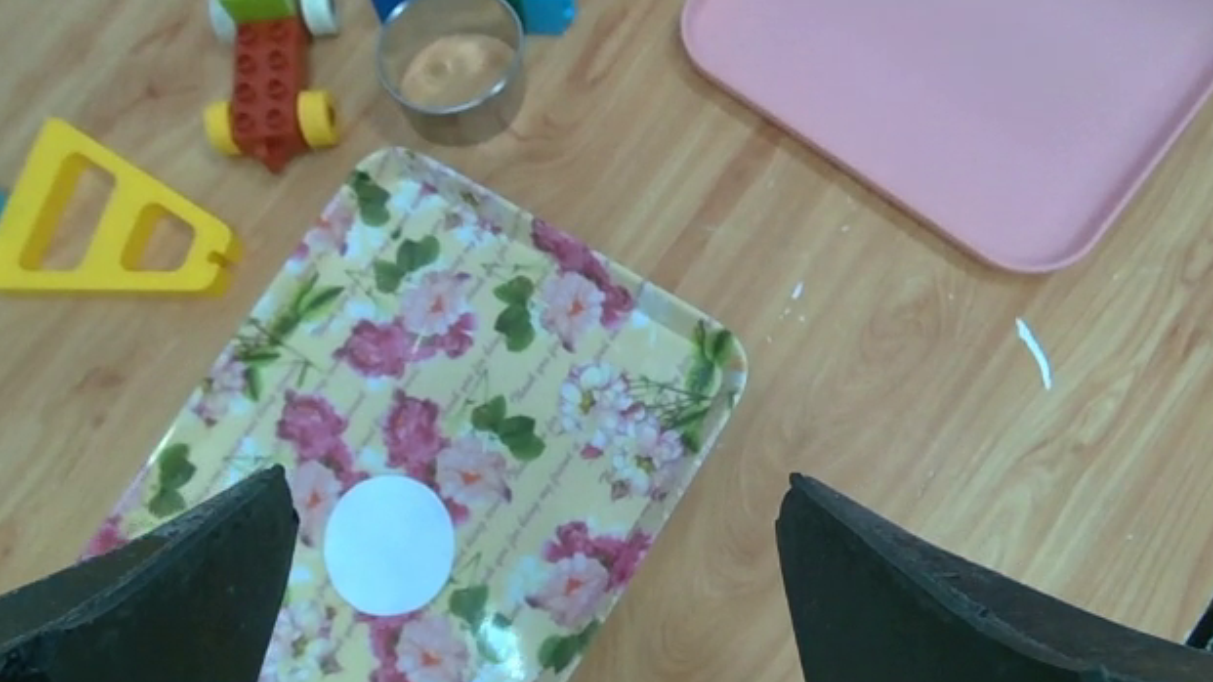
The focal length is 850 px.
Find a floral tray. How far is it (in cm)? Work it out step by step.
Position in the image: (456, 354)
Endpoints: (188, 404), (581, 653)
Size in pixels = √((581 − 188)² + (653 − 404)²) = 465 px
Actual size ≈ 21.5 cm
Depth = focal length × actual size ÷ size in pixels = 850 × 21.5 ÷ 465 = 39.3 cm
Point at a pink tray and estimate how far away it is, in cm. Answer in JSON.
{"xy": [991, 51], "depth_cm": 40.4}
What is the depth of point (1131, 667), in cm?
7.0
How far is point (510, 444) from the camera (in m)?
0.385
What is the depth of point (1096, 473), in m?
0.360
